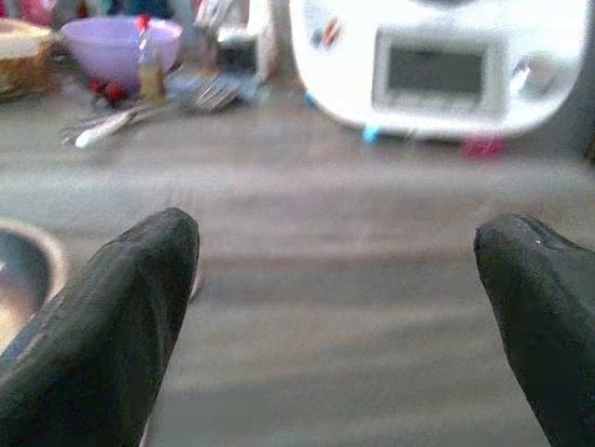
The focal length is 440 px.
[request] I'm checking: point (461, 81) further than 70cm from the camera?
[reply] No.
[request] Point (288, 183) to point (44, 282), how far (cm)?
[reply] 18.3
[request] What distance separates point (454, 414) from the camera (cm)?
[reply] 17.0
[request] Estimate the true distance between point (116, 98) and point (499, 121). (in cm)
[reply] 39.4
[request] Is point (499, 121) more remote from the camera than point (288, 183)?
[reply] Yes.
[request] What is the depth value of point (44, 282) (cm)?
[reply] 19.0
